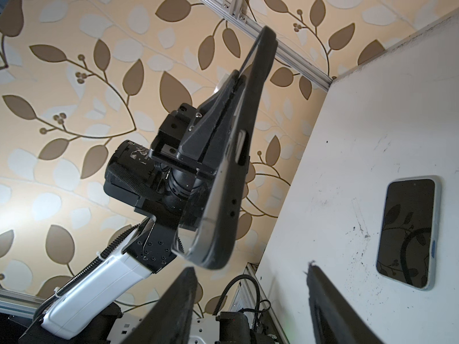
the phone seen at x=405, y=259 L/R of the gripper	Right.
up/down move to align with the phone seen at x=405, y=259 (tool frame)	Down: 0.15 meters.
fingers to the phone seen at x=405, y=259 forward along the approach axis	0.13 meters.
